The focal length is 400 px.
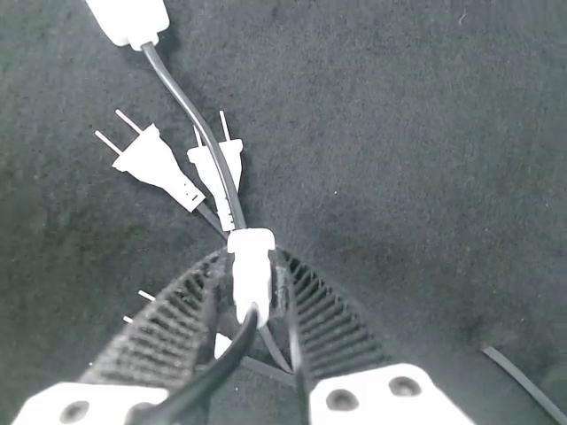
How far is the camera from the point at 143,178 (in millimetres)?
175

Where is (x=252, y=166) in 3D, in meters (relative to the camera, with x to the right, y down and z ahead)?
(-0.012, -0.019, 0.187)

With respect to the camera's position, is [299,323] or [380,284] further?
[380,284]

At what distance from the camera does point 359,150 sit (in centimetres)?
19.1

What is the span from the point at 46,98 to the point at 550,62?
24.1 centimetres

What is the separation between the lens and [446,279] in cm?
19.2

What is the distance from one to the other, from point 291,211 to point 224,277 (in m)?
0.08

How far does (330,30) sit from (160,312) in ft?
0.50

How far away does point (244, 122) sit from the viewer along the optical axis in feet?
0.61

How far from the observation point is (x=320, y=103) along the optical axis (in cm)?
19.0

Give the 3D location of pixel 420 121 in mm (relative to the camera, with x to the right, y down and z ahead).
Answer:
(68, -41, 195)

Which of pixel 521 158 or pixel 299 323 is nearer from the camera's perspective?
pixel 299 323

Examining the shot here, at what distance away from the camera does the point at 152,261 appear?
0.590 feet

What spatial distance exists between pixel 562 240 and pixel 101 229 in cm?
21.9

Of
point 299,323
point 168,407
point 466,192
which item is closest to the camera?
point 168,407

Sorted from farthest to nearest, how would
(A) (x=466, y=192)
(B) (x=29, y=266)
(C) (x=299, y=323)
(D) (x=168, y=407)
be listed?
1. (A) (x=466, y=192)
2. (B) (x=29, y=266)
3. (C) (x=299, y=323)
4. (D) (x=168, y=407)

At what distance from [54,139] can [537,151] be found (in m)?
0.23

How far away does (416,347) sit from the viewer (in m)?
0.19

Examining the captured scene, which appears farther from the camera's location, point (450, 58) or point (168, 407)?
point (450, 58)

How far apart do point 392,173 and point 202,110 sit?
0.309 feet

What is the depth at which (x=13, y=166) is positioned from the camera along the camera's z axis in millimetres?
176

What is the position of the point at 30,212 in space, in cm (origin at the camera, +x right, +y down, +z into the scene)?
(-10.8, 0.2, 17.6)

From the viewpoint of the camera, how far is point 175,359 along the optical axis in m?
0.09
